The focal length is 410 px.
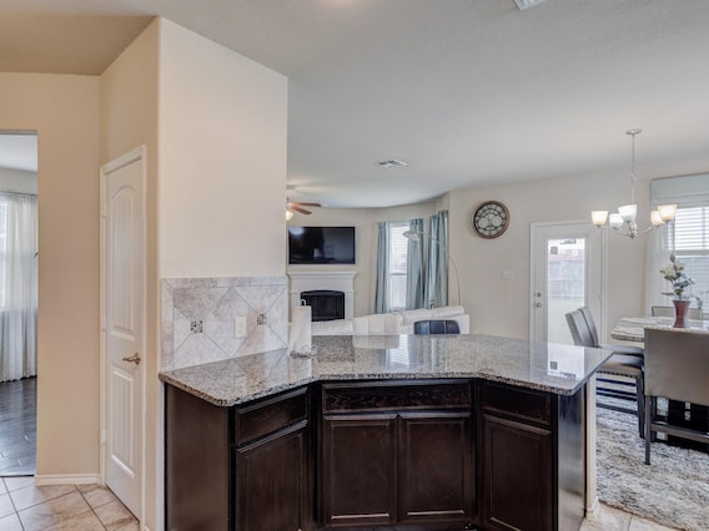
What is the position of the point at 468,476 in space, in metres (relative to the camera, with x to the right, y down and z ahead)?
(0.58, 1.08, 2.07)

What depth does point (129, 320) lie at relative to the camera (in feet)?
7.49

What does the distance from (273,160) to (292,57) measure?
0.61m

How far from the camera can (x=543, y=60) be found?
2480 millimetres

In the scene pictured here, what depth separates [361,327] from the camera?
12.6ft

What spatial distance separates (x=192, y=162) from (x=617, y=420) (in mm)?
4110

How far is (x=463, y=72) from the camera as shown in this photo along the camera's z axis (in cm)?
263

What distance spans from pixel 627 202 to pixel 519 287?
1.69 metres

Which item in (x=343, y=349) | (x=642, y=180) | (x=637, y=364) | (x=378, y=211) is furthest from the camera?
(x=378, y=211)

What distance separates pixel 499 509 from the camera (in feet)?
6.53

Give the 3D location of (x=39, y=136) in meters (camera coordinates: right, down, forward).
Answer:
(-2.07, -0.85, 2.64)

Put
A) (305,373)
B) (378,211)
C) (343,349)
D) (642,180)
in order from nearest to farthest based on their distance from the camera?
(305,373) → (343,349) → (642,180) → (378,211)

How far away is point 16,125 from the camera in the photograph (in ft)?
8.61

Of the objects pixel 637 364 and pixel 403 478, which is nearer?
pixel 403 478

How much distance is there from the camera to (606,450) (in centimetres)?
315

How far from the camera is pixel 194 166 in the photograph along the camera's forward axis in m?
2.15

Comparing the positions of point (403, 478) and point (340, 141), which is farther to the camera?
point (340, 141)

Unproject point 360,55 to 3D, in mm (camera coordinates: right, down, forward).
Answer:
(32, -1245, 2407)

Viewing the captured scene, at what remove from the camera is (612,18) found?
207 centimetres

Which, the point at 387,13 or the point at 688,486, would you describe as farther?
the point at 688,486

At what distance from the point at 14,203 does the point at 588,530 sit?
6588 millimetres

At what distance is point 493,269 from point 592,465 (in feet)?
13.4

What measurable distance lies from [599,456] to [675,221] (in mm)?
3179
